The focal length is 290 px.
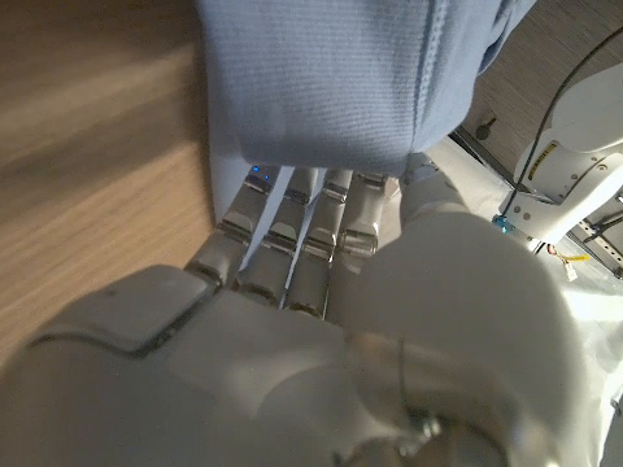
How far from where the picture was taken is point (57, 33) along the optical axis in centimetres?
11.0

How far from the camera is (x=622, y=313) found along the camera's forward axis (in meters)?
0.800

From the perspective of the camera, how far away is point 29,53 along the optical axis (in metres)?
0.109

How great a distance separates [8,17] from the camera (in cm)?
9.9

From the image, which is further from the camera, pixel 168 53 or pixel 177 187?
pixel 177 187

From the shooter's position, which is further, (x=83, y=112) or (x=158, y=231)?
(x=158, y=231)

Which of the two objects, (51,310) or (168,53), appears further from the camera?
(51,310)

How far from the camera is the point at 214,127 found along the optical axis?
0.621ft

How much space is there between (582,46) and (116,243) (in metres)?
2.047

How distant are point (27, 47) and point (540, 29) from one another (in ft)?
6.790

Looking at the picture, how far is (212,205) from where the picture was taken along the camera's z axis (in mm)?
268

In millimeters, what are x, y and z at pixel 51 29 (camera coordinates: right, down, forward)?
(-92, -67, 108)

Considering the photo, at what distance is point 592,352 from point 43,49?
1.108 metres

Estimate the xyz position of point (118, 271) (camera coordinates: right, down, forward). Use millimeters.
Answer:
(-153, 29, 235)

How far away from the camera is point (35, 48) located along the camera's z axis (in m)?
0.109

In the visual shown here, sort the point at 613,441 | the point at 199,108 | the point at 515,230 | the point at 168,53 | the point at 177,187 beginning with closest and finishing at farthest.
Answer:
the point at 168,53 → the point at 199,108 → the point at 177,187 → the point at 515,230 → the point at 613,441

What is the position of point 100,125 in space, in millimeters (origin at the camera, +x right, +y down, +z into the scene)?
(-101, -48, 144)

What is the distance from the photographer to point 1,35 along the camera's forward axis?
0.331 feet

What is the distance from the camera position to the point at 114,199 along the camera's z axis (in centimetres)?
18.2

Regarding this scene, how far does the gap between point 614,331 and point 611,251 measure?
1194 mm

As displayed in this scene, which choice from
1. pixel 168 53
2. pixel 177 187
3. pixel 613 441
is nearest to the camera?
pixel 168 53

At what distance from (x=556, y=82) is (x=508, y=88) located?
8.98 inches

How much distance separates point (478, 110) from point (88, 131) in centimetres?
219.3
